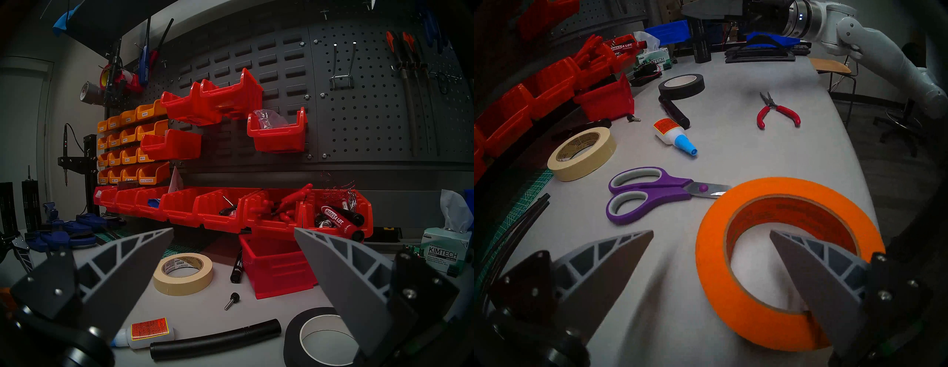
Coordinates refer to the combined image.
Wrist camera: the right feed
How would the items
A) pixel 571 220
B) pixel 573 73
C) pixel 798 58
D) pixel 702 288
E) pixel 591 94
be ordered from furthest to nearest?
pixel 798 58
pixel 591 94
pixel 573 73
pixel 571 220
pixel 702 288

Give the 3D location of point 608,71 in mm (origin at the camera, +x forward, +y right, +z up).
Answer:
(357, -229, 252)

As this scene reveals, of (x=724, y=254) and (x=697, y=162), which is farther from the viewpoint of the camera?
(x=697, y=162)

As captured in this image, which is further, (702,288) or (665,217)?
(665,217)

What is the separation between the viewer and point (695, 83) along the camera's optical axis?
1.285 feet

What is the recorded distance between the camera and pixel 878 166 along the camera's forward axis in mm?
1258

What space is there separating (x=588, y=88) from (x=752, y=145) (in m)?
0.357

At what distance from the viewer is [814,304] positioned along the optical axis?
0.068 meters

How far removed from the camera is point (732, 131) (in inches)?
10.60

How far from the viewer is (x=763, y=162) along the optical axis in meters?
0.211

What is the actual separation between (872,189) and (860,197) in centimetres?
140.6

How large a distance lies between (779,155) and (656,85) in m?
0.474

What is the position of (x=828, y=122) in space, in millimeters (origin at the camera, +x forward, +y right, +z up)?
(252, 179, 94)

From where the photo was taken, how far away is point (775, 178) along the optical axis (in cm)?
14.4

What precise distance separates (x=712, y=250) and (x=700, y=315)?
5.2 centimetres

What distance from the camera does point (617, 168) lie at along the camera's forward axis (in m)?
0.249

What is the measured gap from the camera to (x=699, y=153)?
24.3 centimetres

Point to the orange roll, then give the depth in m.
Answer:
[712, 259], 0.103 m
